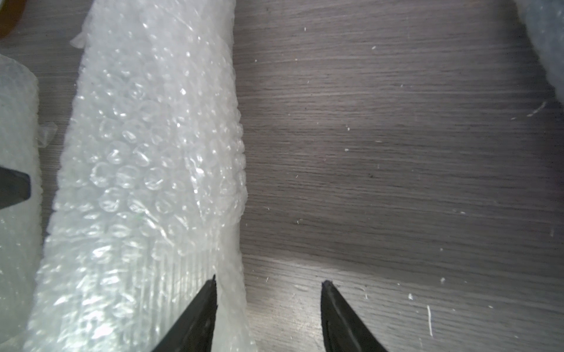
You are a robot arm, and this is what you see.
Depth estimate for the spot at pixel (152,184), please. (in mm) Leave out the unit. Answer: 99
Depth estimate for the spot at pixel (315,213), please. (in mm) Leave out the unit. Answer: 141
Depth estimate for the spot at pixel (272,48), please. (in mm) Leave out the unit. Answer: 156
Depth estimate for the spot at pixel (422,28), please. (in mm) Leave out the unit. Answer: 132
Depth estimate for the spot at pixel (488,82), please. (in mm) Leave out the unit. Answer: 121
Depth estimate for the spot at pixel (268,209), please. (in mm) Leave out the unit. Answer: 149
